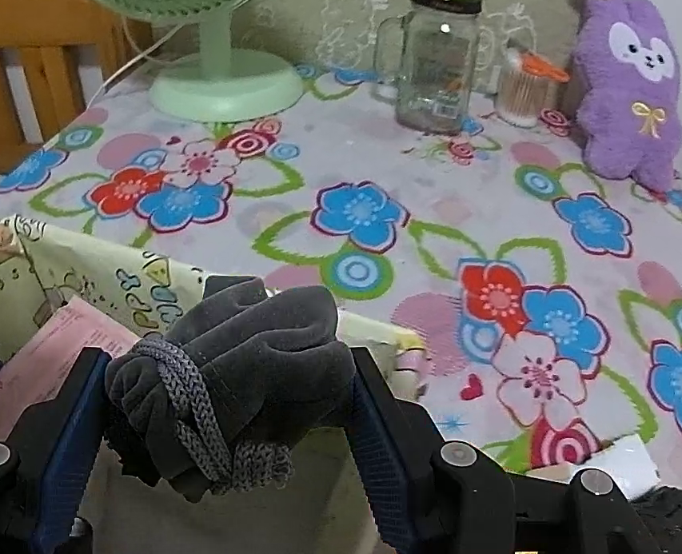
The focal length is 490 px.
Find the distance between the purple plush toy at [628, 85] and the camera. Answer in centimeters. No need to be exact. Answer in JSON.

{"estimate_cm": 43}

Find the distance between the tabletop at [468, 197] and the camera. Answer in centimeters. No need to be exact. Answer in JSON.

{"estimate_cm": 41}

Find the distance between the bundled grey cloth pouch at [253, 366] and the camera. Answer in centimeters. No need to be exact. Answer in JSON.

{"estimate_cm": 10}

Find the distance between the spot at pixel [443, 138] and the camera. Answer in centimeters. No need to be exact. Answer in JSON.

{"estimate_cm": 48}

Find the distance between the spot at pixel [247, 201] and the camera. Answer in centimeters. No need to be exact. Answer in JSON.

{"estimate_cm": 38}

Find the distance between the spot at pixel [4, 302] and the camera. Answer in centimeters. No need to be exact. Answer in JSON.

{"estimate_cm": 20}

